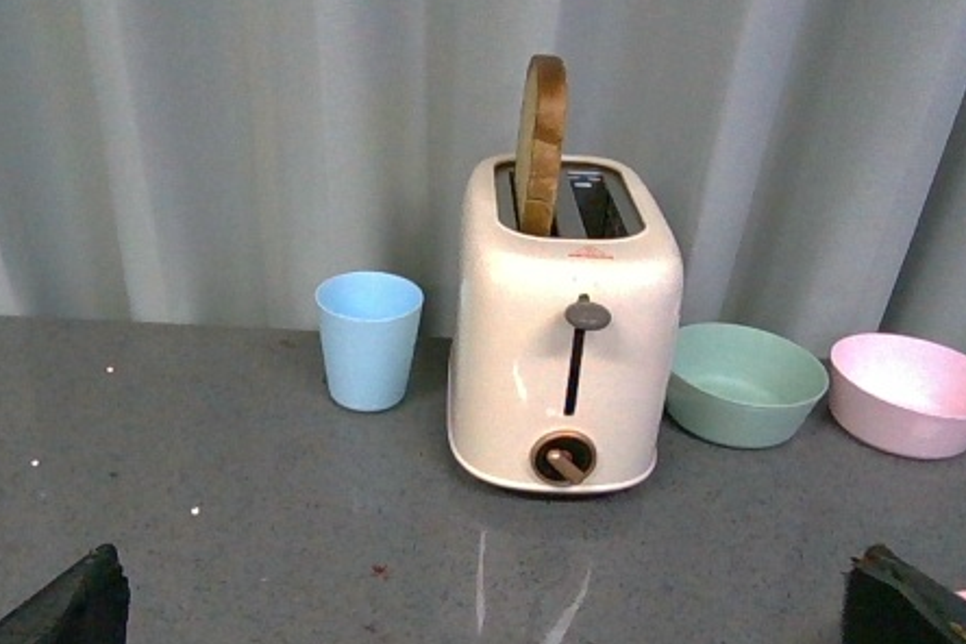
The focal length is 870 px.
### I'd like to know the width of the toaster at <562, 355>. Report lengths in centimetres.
12.7 centimetres

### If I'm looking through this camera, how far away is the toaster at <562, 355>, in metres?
0.495 metres

